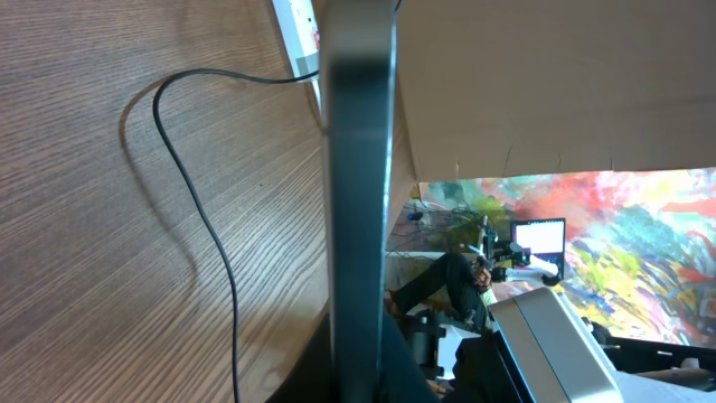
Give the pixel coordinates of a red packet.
not in view
how far is it the point at 671,54 to the dark bar at 358,202
Report lengths in m. A rough figure will do. Leave out the unit.
0.85
Find the distance between the point at 215,375 and the point at 592,209. Report lengths in m. A rough figure will do. Leave out the unit.
2.31
